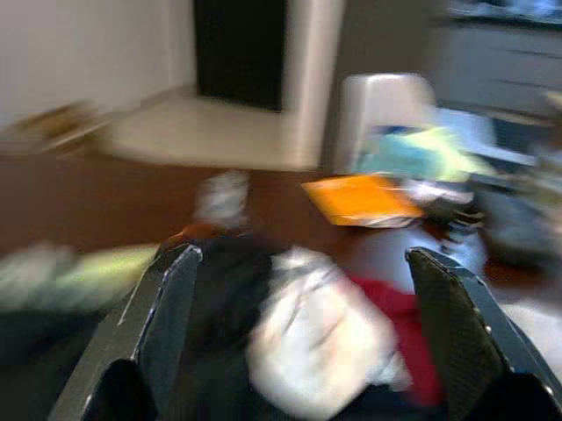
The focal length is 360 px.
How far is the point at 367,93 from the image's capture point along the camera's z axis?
1086 mm

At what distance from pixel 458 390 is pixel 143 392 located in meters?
0.07

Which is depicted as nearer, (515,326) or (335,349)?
(515,326)

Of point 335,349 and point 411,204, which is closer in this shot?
point 335,349

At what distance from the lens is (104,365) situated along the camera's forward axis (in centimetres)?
6.5

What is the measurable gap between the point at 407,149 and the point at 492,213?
0.58m

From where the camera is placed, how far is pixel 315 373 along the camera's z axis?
184mm

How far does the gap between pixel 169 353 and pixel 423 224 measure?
0.49 meters

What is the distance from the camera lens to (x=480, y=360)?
72mm

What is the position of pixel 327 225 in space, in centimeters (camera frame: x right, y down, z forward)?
(5.8, 2.2, 50.5)

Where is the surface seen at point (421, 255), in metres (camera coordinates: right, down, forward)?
(0.039, 0.013, 0.103)

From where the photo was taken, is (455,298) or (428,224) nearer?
(455,298)

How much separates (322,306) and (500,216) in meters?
0.39

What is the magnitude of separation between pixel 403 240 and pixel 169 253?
433mm

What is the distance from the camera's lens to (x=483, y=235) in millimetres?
487

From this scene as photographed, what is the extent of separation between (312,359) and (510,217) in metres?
0.42

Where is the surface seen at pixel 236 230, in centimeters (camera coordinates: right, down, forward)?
(-6.6, 2.7, 47.8)

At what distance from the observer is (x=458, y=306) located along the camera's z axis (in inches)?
3.22

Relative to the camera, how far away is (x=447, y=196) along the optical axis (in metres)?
0.53

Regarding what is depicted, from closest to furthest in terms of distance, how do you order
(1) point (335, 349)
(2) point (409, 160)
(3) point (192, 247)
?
(3) point (192, 247) < (1) point (335, 349) < (2) point (409, 160)

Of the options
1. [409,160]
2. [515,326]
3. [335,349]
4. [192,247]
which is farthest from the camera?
[409,160]

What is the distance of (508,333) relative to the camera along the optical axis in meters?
0.07

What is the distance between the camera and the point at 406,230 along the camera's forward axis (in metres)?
0.51
